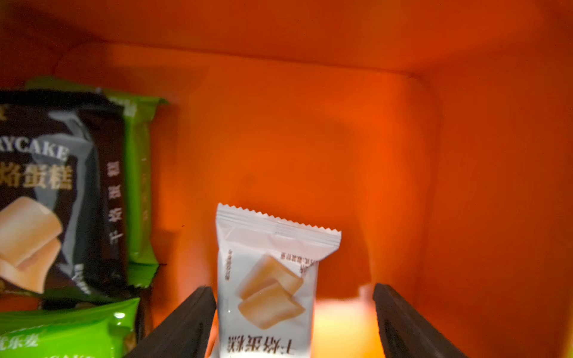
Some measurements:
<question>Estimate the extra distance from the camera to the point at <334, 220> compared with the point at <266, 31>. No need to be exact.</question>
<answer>30 millimeters</answer>
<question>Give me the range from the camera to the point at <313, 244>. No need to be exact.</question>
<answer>88 millimeters</answer>
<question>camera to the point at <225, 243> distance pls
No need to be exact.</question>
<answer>85 millimeters</answer>
